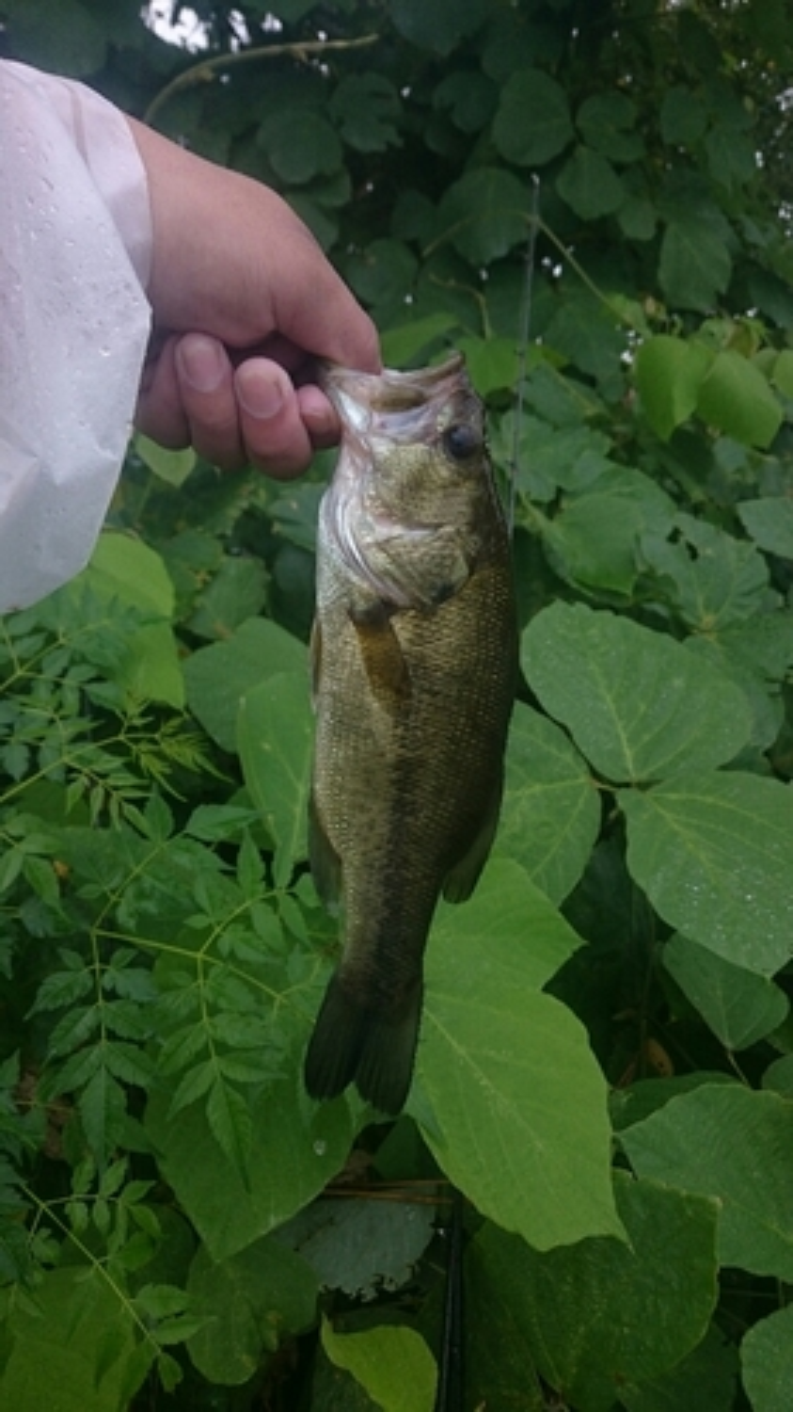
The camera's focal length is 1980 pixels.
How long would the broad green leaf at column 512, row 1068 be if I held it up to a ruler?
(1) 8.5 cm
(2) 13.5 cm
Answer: 2
